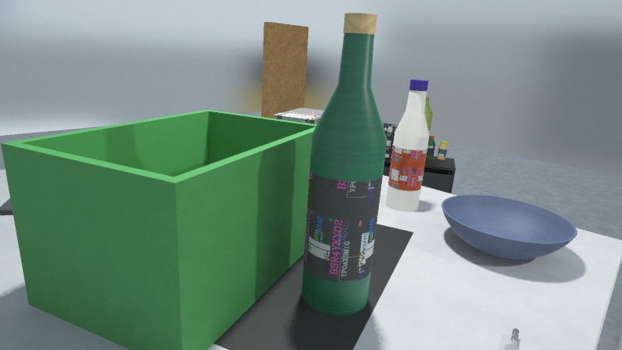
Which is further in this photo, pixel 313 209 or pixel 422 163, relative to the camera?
pixel 422 163

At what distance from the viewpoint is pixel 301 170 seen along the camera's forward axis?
0.500 metres

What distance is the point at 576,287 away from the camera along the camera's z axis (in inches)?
20.52

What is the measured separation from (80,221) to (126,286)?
0.226 feet

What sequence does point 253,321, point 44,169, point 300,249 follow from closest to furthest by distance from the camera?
point 44,169 → point 253,321 → point 300,249

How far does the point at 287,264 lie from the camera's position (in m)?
0.510

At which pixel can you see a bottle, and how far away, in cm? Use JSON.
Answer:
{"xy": [409, 152], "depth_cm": 70.7}

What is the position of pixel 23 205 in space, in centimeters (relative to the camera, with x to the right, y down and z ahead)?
(-26.6, 2.8, 37.3)

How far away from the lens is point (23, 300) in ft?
1.380

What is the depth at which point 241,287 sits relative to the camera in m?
0.410

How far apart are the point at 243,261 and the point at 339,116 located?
6.74 inches

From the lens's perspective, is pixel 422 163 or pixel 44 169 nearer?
pixel 44 169

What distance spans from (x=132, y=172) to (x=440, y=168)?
1833mm

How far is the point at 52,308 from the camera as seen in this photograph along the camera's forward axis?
1.300 feet

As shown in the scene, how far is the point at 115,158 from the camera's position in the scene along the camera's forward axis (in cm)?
47.1

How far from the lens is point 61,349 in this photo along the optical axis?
1.173 ft

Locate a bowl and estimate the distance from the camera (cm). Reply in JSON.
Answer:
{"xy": [507, 225], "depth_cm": 67.2}

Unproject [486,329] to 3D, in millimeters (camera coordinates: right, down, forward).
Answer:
(185, 162, 427)

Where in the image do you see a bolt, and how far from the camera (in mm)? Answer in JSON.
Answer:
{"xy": [512, 348], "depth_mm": 381}
